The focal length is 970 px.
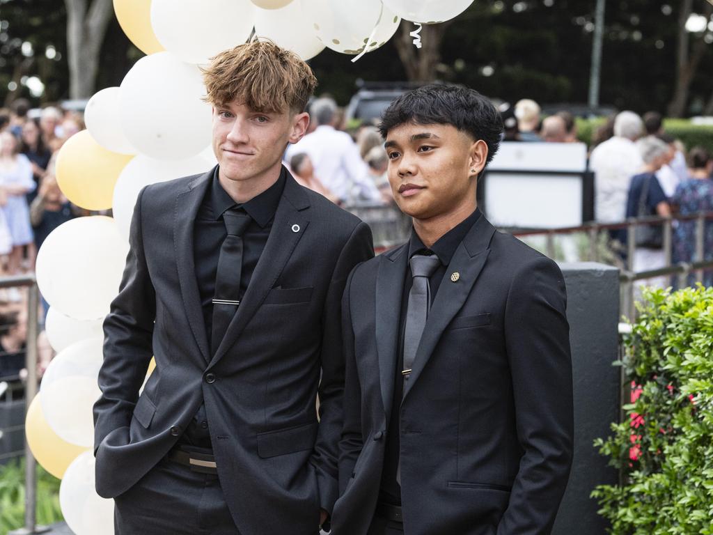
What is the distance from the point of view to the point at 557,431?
2465 millimetres

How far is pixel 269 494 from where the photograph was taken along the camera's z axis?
272cm

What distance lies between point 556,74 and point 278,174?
4215 cm

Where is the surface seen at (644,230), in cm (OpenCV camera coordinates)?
(264, -34, 893)

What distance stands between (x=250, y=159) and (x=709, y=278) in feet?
24.5

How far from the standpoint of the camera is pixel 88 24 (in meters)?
25.6

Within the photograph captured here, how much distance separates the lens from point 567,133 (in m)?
11.3

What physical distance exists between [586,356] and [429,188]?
1.37 m

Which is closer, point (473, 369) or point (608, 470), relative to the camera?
point (473, 369)

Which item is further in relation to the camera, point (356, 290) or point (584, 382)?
point (584, 382)

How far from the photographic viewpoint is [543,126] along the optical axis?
37.2 ft

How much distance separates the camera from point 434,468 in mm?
2506

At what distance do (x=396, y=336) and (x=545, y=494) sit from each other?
554 millimetres

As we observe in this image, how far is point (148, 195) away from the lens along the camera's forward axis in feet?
9.98

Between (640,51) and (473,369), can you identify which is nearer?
(473,369)

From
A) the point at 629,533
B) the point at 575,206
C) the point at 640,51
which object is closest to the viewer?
the point at 629,533

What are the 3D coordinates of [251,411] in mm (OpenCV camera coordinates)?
(-299, 410, 2777)

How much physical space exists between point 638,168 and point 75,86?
1883 cm

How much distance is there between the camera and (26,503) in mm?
4789

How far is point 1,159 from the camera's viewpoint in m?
10.2

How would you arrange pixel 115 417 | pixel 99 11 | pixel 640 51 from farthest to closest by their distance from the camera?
1. pixel 640 51
2. pixel 99 11
3. pixel 115 417

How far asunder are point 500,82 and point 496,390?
3752cm

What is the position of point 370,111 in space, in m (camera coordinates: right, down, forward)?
(0.27, -2.92, 18.16)
